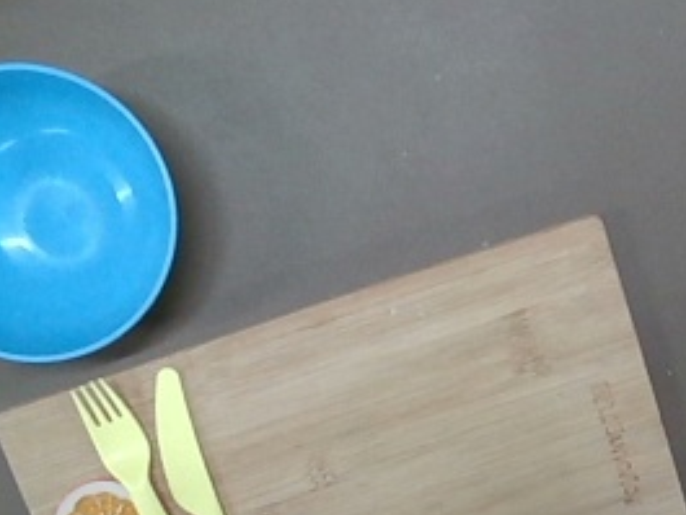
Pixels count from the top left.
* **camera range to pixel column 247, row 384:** 0.521 m
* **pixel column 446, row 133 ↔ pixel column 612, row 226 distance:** 0.099 m
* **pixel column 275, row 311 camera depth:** 0.533 m
